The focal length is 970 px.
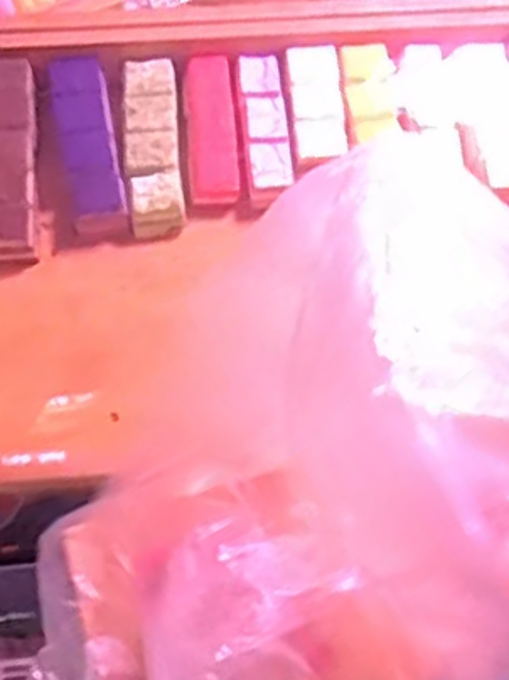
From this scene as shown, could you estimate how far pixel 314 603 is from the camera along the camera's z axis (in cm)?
40.2

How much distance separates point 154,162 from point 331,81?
0.132 metres

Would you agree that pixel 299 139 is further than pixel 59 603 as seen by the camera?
Yes

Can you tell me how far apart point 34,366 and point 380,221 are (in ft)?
1.043

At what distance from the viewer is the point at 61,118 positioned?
0.622 metres

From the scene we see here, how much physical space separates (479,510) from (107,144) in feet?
1.248

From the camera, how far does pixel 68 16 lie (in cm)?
65.5

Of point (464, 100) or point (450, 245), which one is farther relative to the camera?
point (464, 100)

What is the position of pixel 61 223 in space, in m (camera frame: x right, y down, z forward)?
(-0.129, -0.078, 0.646)

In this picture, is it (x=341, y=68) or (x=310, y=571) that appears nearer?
(x=310, y=571)

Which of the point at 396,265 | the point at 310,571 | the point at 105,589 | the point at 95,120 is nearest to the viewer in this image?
the point at 396,265

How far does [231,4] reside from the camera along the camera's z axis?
0.676 metres

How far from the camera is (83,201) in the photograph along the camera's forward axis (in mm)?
622

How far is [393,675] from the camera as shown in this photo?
15.96 inches

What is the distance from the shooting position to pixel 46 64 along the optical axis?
0.649 metres

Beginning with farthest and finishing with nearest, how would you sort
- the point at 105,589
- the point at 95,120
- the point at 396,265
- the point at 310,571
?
1. the point at 95,120
2. the point at 105,589
3. the point at 310,571
4. the point at 396,265

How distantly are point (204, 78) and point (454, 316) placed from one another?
36.1 cm

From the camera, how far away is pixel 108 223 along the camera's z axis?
0.626 metres

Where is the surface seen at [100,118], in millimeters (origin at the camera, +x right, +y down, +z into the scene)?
(-101, -144, 626)

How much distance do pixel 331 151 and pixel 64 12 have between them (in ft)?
0.683

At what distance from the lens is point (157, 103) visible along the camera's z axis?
64.1cm

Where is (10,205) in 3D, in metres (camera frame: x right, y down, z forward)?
(-0.156, -0.087, 0.618)

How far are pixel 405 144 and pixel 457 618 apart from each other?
17.9 centimetres
